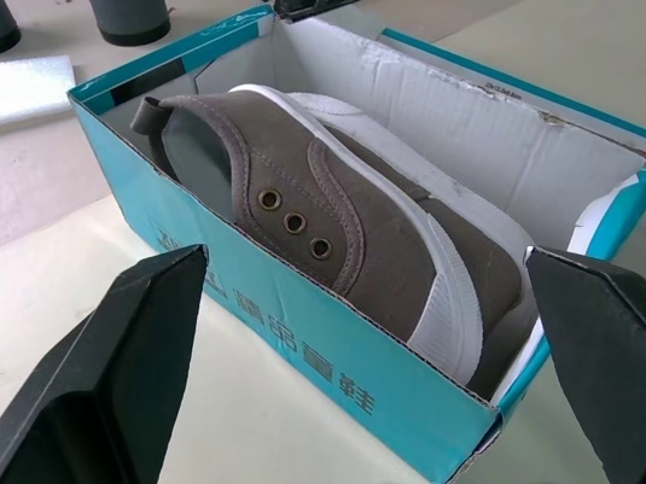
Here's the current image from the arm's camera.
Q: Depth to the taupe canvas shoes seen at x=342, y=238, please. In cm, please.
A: 14.7 cm
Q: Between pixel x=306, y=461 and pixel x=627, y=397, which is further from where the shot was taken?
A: pixel x=306, y=461
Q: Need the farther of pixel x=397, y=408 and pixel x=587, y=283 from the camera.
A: pixel x=397, y=408
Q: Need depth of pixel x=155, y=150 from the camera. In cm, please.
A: 16.5 cm
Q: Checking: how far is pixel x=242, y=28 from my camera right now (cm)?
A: 20.8 cm
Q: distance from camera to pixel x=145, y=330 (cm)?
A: 7.0 cm
